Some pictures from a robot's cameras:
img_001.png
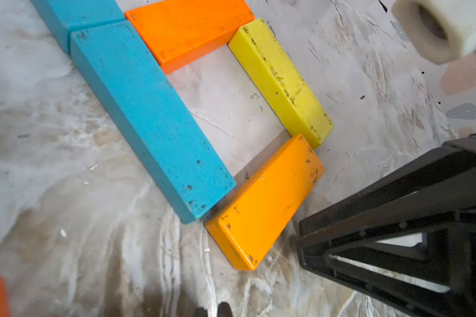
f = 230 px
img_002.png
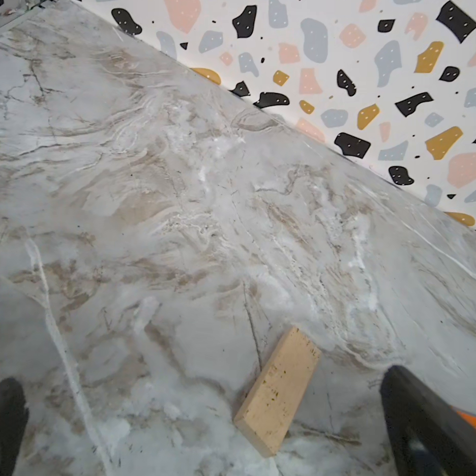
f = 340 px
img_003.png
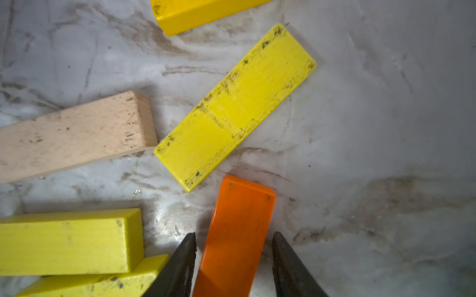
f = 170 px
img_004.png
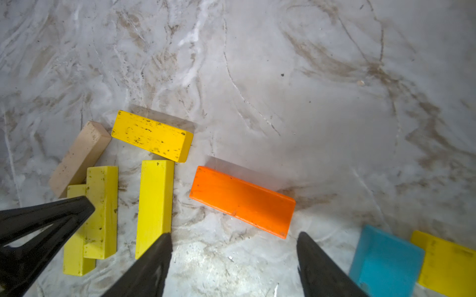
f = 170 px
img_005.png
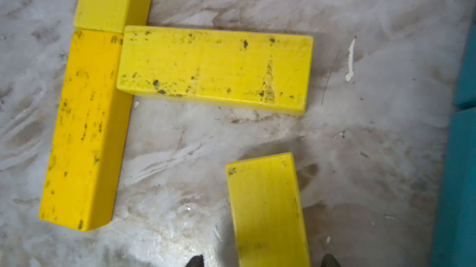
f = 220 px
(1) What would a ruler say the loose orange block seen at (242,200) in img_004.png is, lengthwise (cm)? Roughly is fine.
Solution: approximately 9 cm
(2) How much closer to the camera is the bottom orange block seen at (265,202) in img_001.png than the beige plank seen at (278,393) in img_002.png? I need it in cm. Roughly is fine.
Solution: 12 cm
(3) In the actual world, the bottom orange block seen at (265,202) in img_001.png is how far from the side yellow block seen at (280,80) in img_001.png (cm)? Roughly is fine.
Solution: approximately 8 cm
